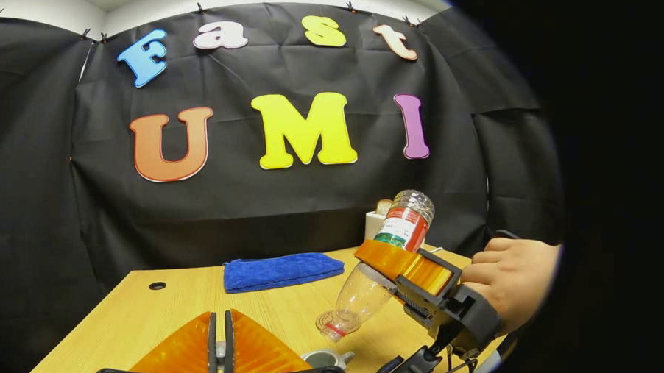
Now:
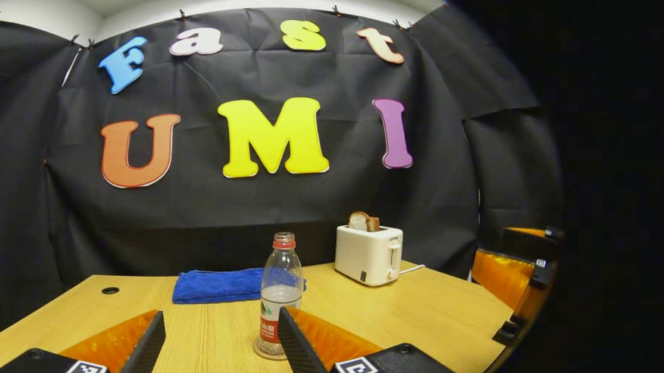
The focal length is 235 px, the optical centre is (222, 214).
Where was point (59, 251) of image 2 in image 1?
[93, 250]
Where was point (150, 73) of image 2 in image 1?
[175, 66]
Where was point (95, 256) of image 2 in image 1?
[131, 252]
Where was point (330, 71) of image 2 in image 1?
[352, 67]
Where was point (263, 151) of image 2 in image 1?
[297, 144]
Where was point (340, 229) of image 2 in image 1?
[369, 215]
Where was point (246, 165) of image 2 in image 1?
[281, 156]
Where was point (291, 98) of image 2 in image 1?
[320, 92]
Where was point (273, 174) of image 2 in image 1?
[307, 165]
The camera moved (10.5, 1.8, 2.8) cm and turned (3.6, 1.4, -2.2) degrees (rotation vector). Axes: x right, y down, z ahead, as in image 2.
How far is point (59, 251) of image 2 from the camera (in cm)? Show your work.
In image 1: (93, 250)
Lens distortion: too large to triangulate
Depth ≈ 72.7 cm
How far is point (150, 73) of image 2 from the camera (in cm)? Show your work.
In image 1: (175, 66)
Lens distortion: too large to triangulate
Depth ≈ 75.1 cm
